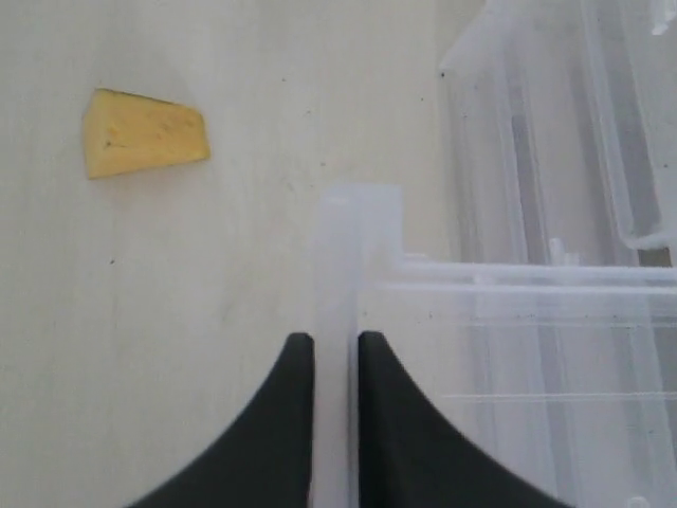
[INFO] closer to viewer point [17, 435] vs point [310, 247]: Point [17, 435].
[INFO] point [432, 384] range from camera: 32.3 cm.
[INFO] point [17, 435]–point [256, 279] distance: 14.5 cm.
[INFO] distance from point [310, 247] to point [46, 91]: 18.6 cm.
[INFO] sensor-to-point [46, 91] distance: 31.9 cm.
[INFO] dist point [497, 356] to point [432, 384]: 4.3 cm.
